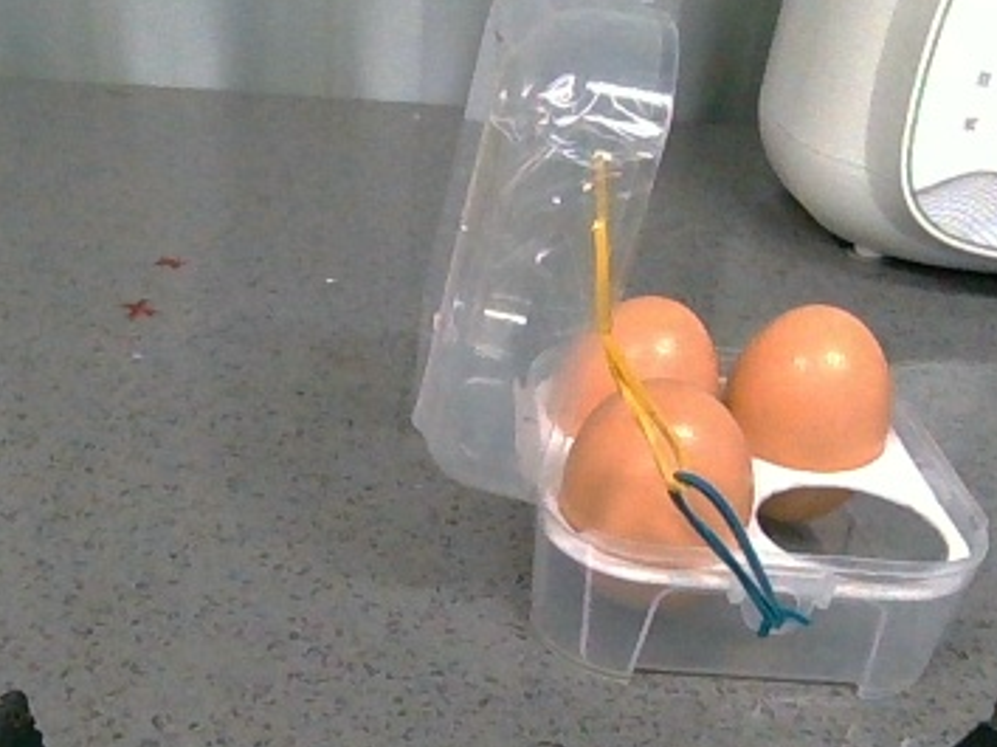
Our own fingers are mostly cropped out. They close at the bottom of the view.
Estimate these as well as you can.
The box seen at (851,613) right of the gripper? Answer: yes
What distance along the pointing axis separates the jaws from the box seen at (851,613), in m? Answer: 0.126 m
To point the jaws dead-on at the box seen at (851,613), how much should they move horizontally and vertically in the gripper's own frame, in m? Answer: right 0.092 m; down 0.077 m
